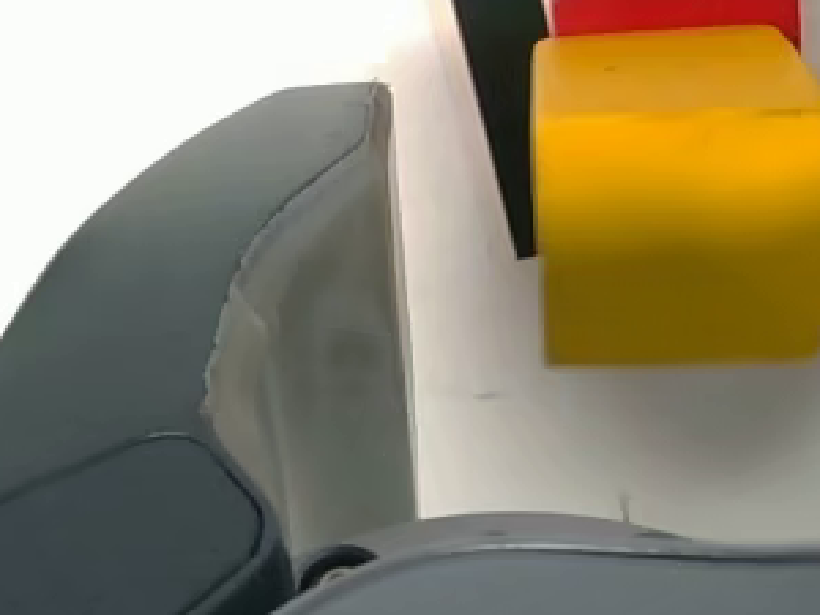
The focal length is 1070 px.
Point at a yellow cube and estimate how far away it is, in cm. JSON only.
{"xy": [687, 146], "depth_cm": 14.5}
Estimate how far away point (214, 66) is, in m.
0.234
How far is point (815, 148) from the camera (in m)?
0.142
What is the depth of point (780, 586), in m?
0.057
